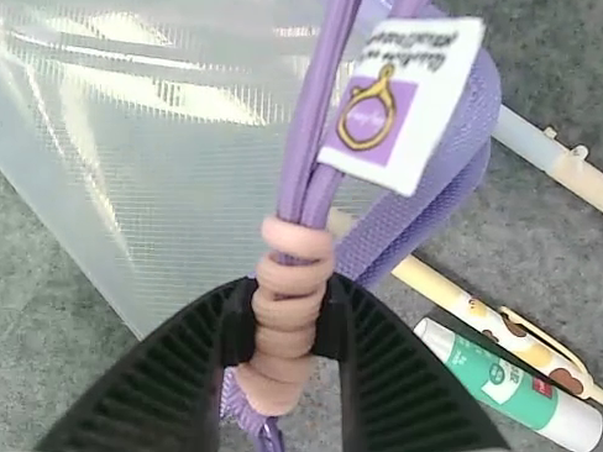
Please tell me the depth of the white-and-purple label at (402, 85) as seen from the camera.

9.2 cm

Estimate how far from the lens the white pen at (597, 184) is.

21.0 cm

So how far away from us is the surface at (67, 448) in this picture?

7.9 cm

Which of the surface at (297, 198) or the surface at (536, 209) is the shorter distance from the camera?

the surface at (297, 198)

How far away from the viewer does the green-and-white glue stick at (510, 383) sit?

22.1 cm

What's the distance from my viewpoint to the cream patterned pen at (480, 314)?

22.6 cm

